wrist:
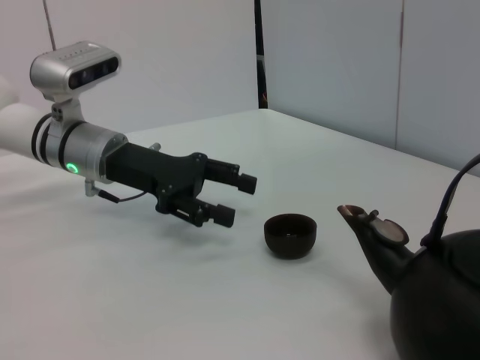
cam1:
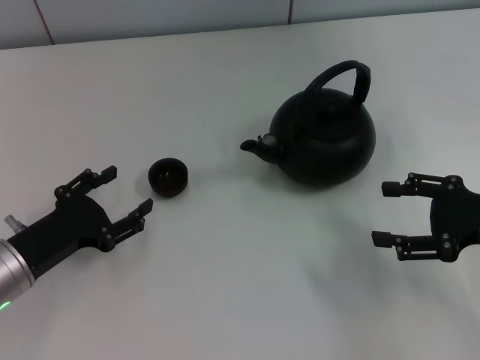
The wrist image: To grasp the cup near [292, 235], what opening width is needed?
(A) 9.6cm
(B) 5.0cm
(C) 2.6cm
B
